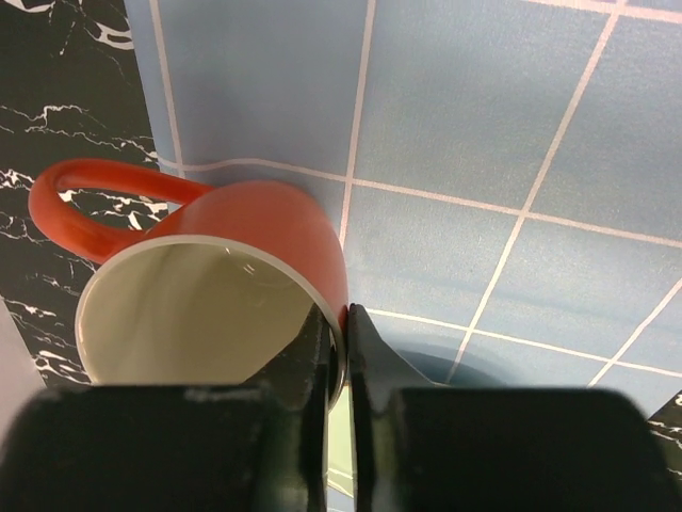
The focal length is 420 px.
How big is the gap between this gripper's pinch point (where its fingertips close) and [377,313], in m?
0.102

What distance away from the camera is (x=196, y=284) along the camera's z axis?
18.1 centimetres

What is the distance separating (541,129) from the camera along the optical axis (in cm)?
16.6

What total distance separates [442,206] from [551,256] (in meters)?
0.060

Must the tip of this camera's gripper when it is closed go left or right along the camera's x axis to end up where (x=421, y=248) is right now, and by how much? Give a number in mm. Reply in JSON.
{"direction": "right", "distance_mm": 41}

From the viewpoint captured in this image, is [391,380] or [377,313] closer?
[391,380]

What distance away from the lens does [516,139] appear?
170 mm

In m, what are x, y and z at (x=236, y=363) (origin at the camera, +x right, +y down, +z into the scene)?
(-0.047, 0.044, 0.178)

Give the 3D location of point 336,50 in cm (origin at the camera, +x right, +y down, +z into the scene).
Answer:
(-0.3, -8.1, 16.1)

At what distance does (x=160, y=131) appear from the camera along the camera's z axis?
194 mm

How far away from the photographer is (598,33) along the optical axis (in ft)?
0.467

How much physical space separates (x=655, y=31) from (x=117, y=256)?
186mm

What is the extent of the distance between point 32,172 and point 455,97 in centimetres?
23.5

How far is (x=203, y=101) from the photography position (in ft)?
0.605

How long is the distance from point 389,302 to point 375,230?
0.165ft

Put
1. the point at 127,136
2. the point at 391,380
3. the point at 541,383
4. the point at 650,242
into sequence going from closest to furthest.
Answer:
the point at 391,380 → the point at 650,242 → the point at 127,136 → the point at 541,383

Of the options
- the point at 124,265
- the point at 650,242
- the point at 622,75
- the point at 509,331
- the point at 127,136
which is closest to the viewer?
the point at 124,265

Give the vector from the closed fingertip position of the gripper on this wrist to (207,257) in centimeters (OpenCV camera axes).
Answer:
(-6.0, -2.1, 3.8)

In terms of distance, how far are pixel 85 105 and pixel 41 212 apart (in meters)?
0.097

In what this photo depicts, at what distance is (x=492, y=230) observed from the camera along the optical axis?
200 mm

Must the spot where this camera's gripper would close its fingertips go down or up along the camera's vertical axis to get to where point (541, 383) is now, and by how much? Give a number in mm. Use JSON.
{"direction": "down", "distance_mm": 58}

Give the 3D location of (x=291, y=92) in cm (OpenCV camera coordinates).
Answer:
(-2.2, -7.0, 17.3)

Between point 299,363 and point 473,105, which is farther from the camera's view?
point 473,105

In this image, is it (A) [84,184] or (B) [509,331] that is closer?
(A) [84,184]

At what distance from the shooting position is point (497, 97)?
6.36 inches

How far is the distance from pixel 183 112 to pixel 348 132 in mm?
76

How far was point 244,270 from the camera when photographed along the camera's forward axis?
0.672 feet
